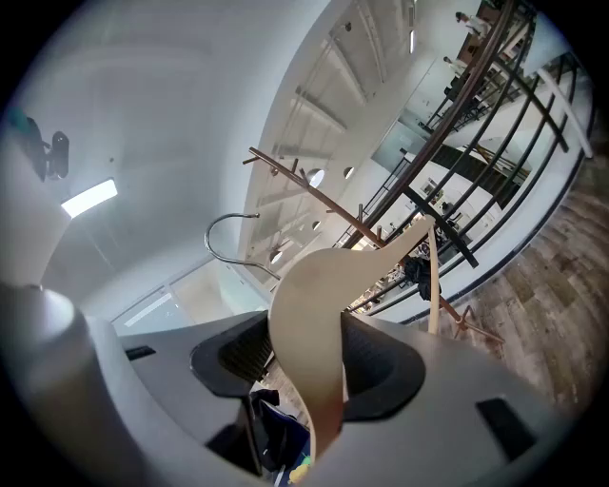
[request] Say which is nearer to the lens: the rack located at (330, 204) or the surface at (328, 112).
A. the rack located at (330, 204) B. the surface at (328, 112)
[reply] A
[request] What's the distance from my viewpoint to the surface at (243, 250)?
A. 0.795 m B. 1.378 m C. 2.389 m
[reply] C
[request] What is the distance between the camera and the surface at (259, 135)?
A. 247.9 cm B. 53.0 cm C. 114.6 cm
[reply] C
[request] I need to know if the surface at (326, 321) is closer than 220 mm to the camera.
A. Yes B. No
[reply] A
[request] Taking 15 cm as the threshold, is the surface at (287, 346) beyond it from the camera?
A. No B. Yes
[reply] A
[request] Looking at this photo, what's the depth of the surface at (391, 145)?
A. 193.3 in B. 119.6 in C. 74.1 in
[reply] A
